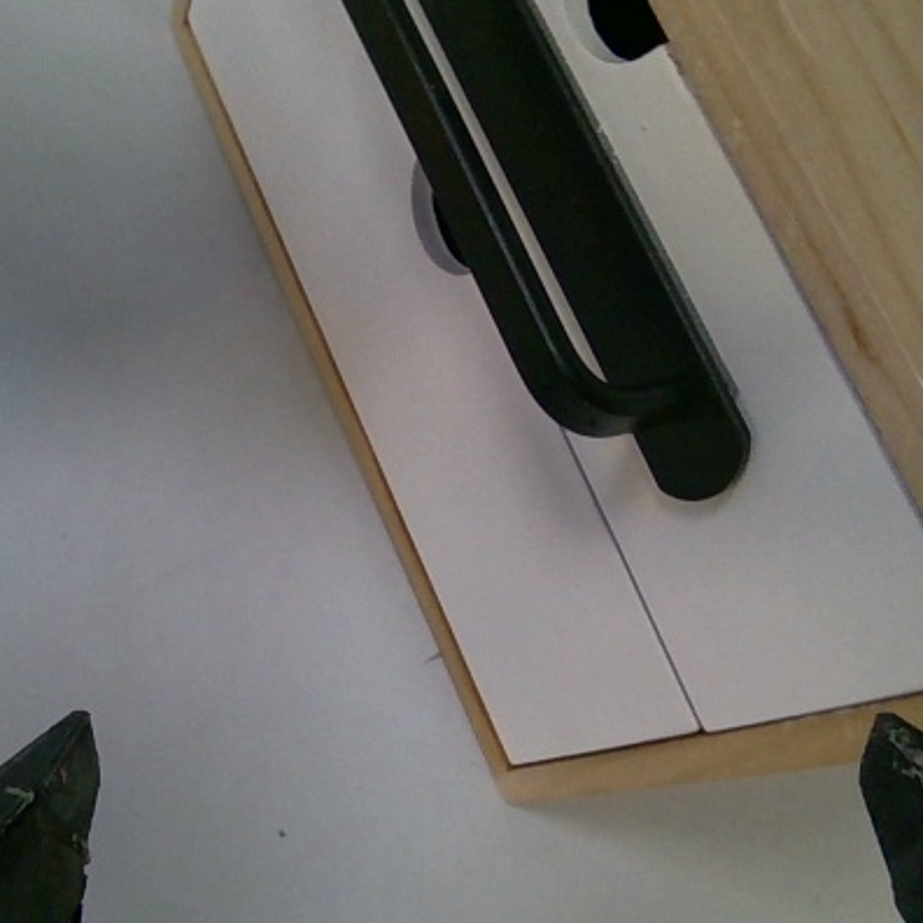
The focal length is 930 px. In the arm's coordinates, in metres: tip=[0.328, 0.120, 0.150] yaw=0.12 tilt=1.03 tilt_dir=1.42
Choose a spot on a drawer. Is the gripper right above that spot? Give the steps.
Drawer: pixel (833, 544)
Going straight down, the gripper lands at: (117, 888)
Gap right in the picture: about 0.102 m
Gap up in the picture: about 0.055 m
Picture right, in the arm's axes = (cos(yaw), sin(yaw)) = (cos(0.12), sin(0.12)) = (0.993, 0.120)
Picture up, in the arm's axes = (-sin(yaw), cos(yaw)) = (-0.120, 0.993)
Move = gap right * picture right + gap up * picture up = 0.102 * (0.993, 0.120) + 0.055 * (-0.120, 0.993) = (0.095, 0.067) m
Target = tip + move = (0.328, 0.120) + (0.095, 0.067) = (0.423, 0.187) m
Distance to move = sqrt(0.095^2 + 0.067^2) = 0.116 m
Lined up (within 0.02 m)? 0.116 >= 0.02, so no
